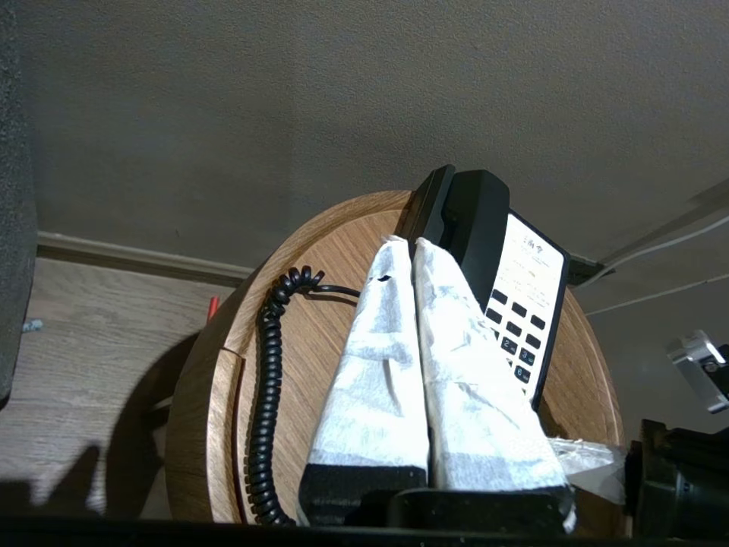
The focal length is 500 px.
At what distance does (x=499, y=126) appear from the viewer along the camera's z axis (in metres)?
0.513

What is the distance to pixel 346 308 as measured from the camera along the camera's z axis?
0.381 meters

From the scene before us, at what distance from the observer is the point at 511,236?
41.4 centimetres

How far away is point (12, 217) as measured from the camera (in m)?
0.451

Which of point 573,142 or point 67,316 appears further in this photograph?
point 67,316

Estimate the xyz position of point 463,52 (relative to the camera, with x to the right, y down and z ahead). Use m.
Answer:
(0.084, -0.186, 0.418)

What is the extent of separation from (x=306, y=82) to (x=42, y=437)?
27.16 inches

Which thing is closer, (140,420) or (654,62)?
(654,62)

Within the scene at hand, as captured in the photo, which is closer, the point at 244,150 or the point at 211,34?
the point at 211,34

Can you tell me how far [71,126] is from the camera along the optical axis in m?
0.505

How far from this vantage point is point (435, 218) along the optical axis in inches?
14.88

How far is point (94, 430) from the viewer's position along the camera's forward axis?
0.797 m

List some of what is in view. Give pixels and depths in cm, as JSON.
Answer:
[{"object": "handset", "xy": [462, 212], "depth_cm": 36.9}]

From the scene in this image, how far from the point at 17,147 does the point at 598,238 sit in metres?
0.747

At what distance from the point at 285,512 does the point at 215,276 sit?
0.652 m

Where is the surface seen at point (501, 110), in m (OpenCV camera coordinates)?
(0.136, -0.161, 0.490)

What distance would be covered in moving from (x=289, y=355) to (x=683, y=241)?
73.1 centimetres

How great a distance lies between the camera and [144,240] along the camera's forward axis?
0.776 meters
